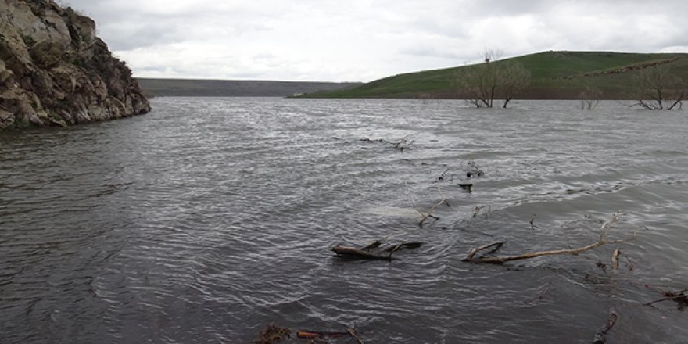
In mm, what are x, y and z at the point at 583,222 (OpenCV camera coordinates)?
(7095, 1493, 13164)

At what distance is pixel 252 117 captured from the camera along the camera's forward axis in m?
64.2

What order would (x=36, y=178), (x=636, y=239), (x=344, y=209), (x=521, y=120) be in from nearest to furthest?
(x=636, y=239), (x=344, y=209), (x=36, y=178), (x=521, y=120)

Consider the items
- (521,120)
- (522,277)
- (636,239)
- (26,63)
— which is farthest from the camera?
(521,120)

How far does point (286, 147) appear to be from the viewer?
30.3 m

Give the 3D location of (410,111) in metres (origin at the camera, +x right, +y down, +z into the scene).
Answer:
(11.75, -10.77, 79.06)

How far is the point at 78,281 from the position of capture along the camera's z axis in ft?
27.8

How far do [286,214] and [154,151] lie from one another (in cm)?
1676

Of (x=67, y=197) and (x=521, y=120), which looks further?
(x=521, y=120)

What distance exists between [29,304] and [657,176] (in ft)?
77.5

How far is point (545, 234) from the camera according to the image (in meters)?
12.0

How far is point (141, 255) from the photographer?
9.97m

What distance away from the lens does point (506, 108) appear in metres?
79.8

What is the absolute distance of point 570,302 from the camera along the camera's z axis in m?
8.02

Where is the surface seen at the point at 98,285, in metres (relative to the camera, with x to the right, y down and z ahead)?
(-4.59, 2.12, 8.30)

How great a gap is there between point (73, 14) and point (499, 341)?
195 feet

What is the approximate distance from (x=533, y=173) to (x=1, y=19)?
131ft

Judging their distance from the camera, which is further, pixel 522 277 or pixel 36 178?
pixel 36 178

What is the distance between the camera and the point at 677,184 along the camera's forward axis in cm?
1872

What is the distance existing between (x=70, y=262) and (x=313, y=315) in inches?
223

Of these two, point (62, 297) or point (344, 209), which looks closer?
point (62, 297)

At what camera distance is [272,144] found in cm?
3192

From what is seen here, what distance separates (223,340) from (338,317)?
1.85 m
